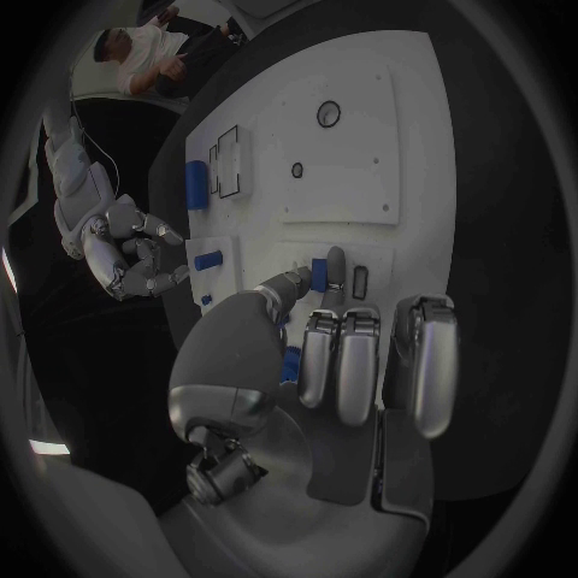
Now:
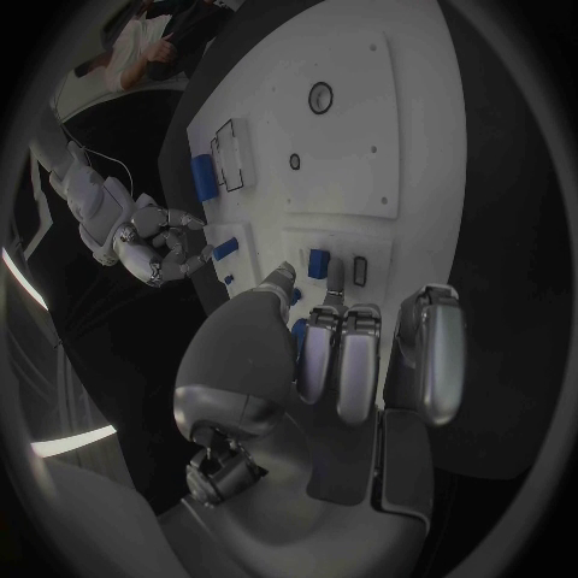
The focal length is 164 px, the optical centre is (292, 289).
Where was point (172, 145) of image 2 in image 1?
[167, 154]
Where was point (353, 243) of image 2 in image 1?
[353, 253]
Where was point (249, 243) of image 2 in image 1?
[235, 258]
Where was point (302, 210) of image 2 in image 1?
[300, 219]
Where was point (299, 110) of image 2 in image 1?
[306, 123]
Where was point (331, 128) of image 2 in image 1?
[337, 140]
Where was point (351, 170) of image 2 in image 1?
[354, 179]
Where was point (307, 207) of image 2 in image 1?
[306, 216]
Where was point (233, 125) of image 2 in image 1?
[237, 131]
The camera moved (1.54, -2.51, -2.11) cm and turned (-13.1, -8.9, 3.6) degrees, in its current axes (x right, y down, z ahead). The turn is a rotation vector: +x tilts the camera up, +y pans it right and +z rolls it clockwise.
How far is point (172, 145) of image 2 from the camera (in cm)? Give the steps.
In image 1: (167, 154)
Lens distortion: too large to triangulate
Estimated depth ≈ 30.1 cm
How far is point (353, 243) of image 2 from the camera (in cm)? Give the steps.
In image 1: (353, 253)
Lens distortion: too large to triangulate
Estimated depth ≈ 13.4 cm
